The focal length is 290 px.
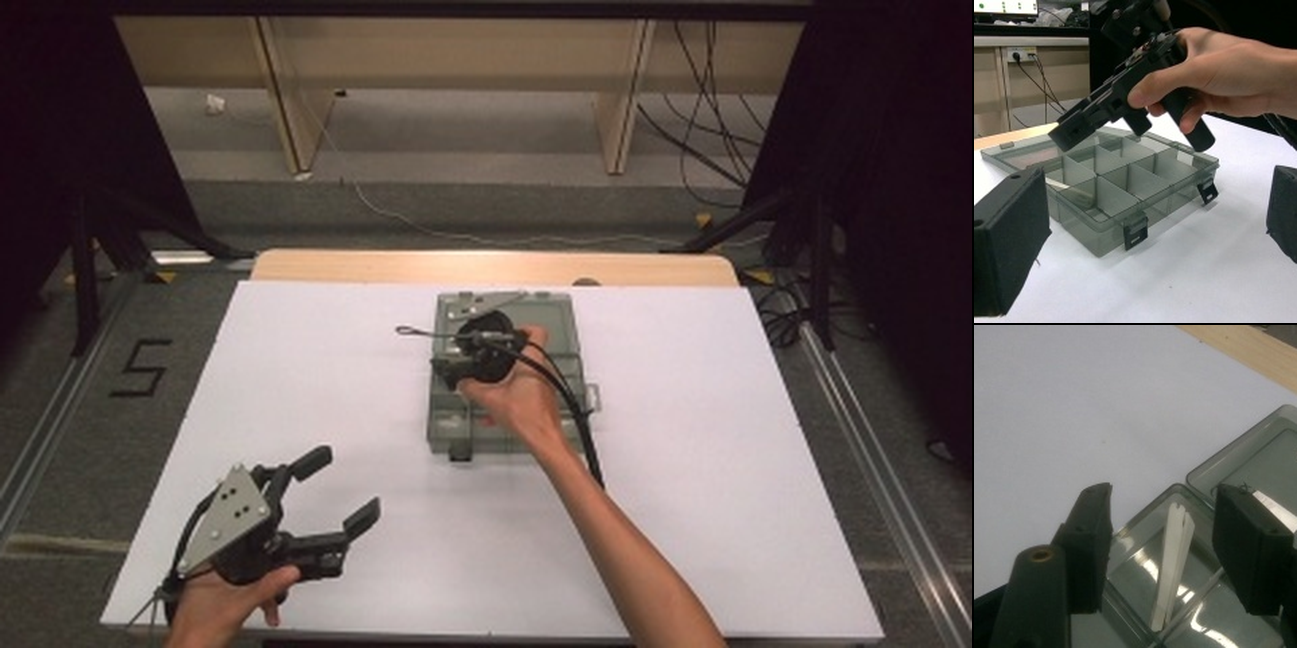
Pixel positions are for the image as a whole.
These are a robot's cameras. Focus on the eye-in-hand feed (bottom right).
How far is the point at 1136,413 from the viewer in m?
0.25

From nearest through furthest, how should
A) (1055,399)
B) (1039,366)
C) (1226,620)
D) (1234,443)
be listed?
(1226,620)
(1234,443)
(1055,399)
(1039,366)

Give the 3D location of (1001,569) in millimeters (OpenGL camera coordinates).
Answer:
(-84, -52, -183)

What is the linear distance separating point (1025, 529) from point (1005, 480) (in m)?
0.04

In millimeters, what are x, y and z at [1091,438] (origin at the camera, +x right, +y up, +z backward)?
(-36, 39, -239)

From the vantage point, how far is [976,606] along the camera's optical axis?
0.06 m

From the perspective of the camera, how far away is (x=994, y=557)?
0.19 metres

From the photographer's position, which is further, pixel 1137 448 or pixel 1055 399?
pixel 1055 399

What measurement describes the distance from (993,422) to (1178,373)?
0.17 metres

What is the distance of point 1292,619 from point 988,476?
216 millimetres

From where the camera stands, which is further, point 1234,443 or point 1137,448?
point 1137,448

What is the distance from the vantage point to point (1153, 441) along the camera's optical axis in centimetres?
23.6

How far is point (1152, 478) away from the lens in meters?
0.22

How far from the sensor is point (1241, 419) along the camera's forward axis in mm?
249

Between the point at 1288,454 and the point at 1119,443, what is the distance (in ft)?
0.42

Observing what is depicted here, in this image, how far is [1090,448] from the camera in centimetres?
23.4

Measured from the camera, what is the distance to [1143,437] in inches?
9.40
